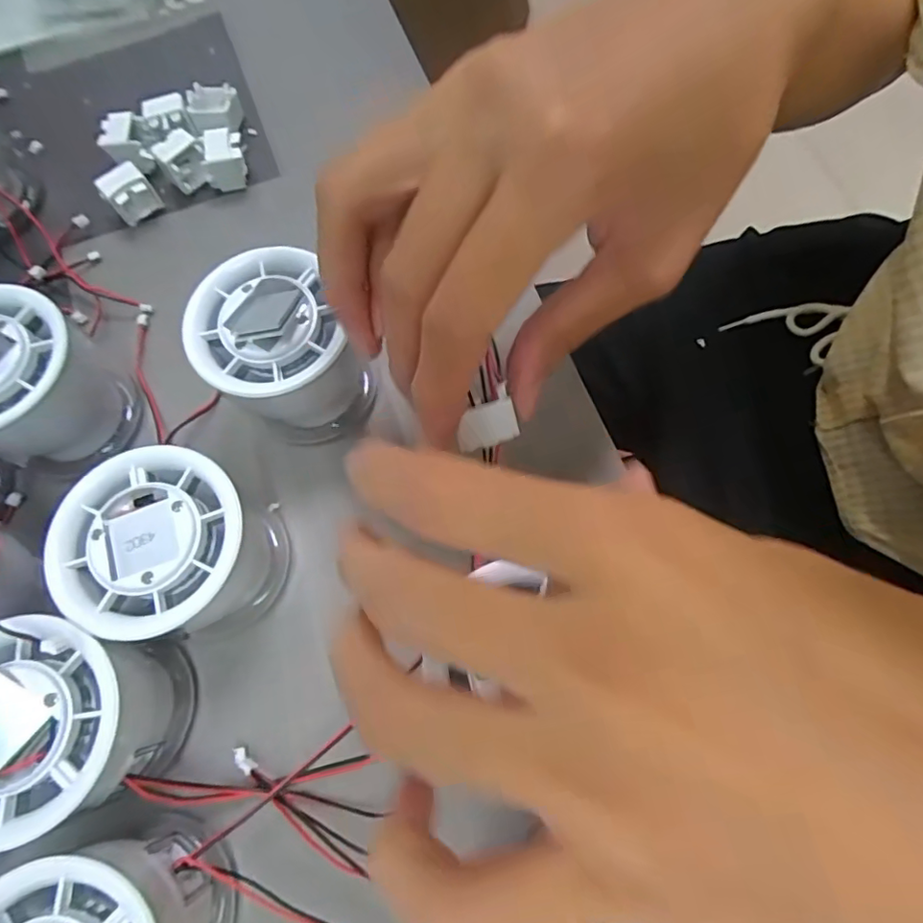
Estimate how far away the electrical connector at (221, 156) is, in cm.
27.0
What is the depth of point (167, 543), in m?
0.164
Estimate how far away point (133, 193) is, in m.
0.258
